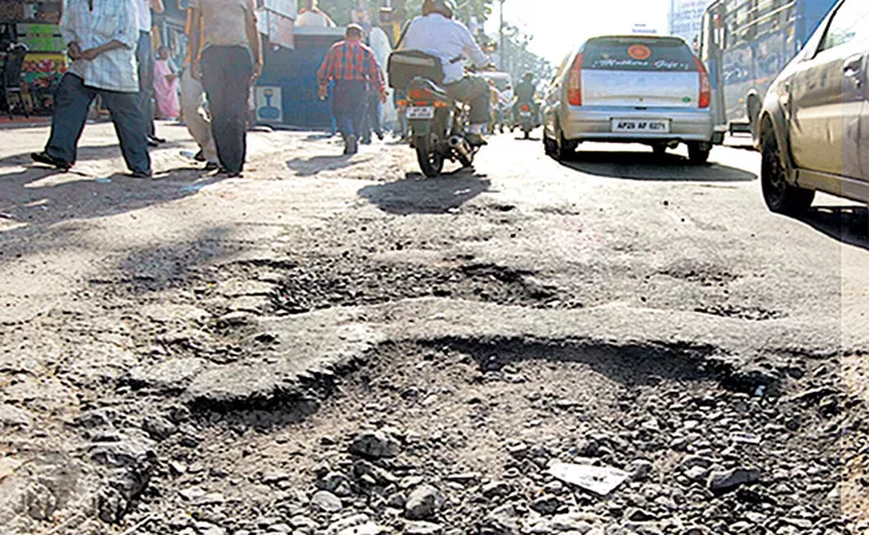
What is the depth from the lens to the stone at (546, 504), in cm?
187.5
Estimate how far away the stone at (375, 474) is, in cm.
200.2
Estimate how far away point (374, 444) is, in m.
2.12
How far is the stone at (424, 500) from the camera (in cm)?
187.2
